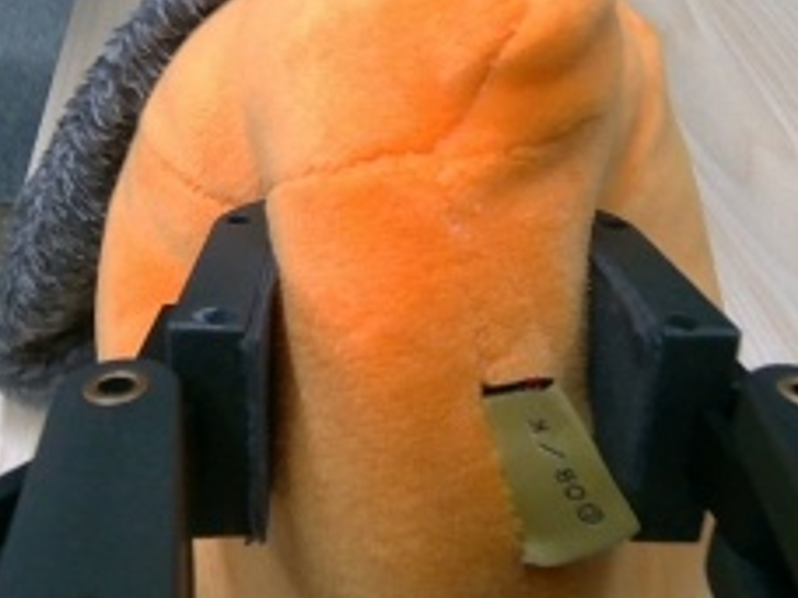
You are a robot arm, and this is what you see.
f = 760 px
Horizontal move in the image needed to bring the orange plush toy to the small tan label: right.
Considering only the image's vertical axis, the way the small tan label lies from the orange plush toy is down.
